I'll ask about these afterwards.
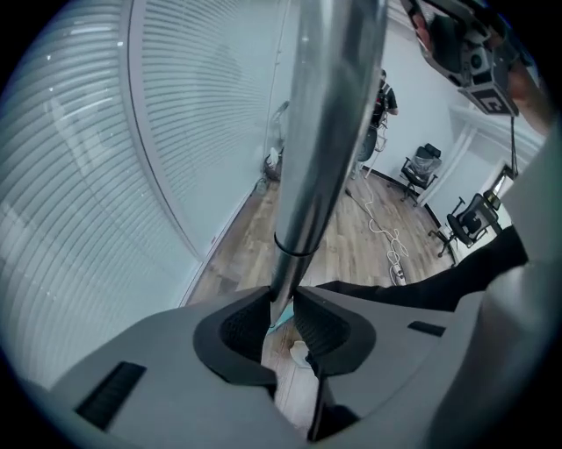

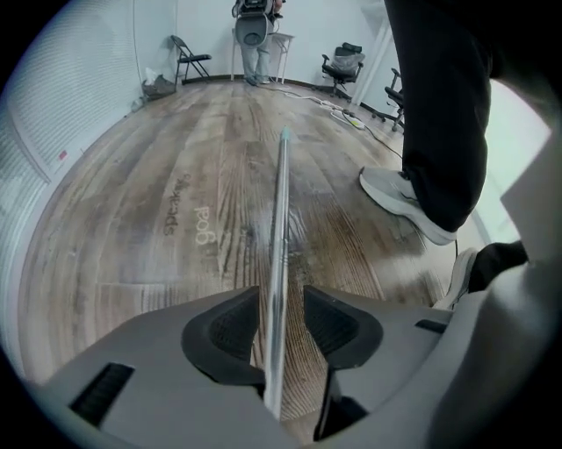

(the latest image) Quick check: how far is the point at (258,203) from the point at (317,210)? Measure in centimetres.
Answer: ~8.9 centimetres
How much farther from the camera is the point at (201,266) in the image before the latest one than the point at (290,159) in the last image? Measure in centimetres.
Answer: 37.5 centimetres
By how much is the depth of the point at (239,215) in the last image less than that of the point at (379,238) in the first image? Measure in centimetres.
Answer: 86.9 centimetres
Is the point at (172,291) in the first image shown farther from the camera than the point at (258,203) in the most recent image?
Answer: yes
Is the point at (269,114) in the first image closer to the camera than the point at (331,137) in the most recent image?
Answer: no
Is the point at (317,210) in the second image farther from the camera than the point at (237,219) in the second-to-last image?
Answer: no
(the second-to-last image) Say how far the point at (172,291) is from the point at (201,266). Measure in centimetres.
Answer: ~19.9 centimetres
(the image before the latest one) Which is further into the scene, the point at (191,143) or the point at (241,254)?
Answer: the point at (241,254)
